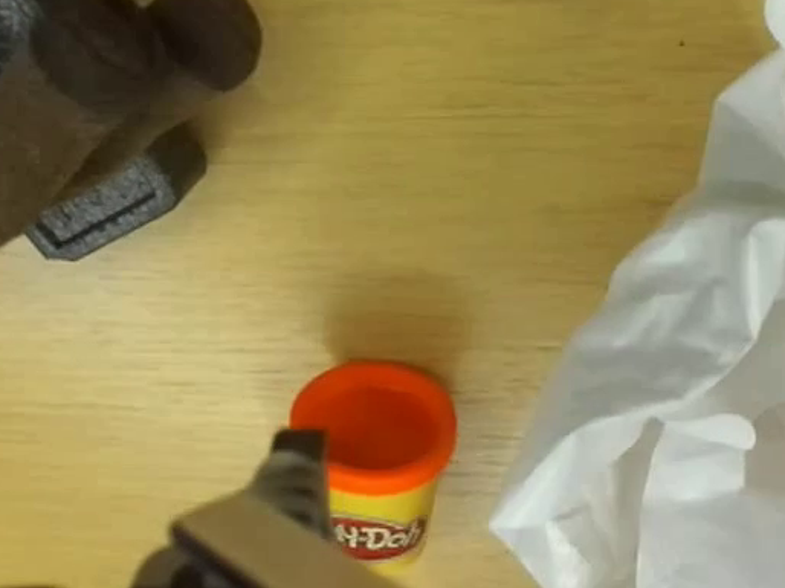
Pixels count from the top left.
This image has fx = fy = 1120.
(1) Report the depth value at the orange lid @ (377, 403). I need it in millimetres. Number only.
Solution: 353
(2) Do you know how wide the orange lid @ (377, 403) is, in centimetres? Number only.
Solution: 5.0
